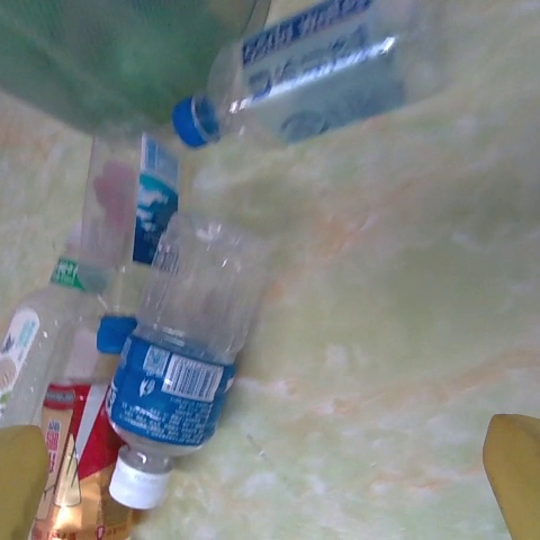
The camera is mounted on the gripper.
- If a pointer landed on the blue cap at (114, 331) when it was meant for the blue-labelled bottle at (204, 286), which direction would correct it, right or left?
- Right
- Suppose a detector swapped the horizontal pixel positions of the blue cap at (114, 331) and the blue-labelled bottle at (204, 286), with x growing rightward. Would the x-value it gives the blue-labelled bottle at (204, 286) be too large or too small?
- Too small
